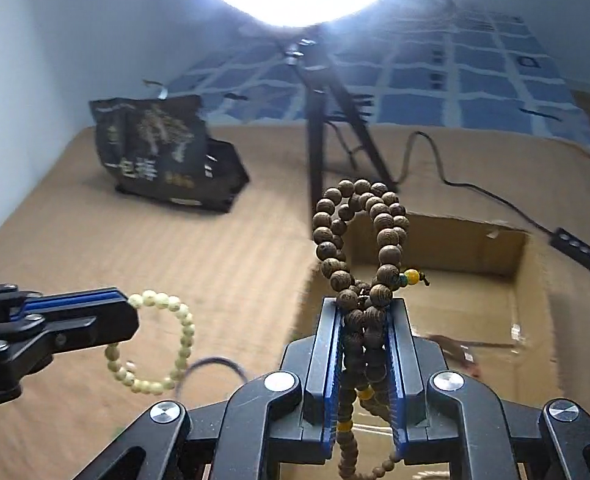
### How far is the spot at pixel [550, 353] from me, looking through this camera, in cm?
19.7

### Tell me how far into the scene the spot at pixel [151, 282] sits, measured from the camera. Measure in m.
0.398

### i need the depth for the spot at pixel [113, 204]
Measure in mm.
521

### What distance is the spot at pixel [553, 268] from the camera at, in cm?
30.6

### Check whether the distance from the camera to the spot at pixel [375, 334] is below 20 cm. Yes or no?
Yes

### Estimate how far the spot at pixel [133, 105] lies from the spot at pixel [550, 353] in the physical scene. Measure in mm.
496

